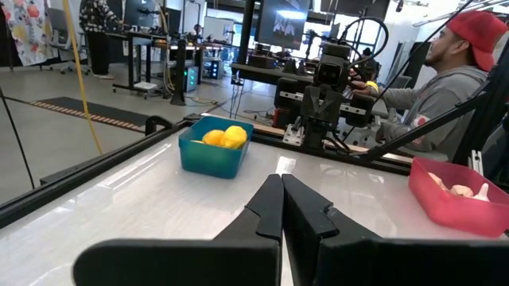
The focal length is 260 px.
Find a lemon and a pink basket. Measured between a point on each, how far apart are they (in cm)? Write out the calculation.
Lemon: at (234, 139), depth ~ 51.0 cm
Pink basket: at (469, 214), depth ~ 44.2 cm
Difference in the image plane ~ 43.4 cm
Depth difference = 51.0 - 44.2 = 6.8 cm
Total distance = sqrt(difference in the image plane**2 + depth difference**2) = sqrt(43.4**2 + 6.8**2) = 43.9 cm
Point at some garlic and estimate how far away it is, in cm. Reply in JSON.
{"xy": [485, 187], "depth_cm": 48.9}
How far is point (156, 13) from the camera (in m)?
3.68
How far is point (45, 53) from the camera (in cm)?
452.8
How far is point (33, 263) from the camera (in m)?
0.28
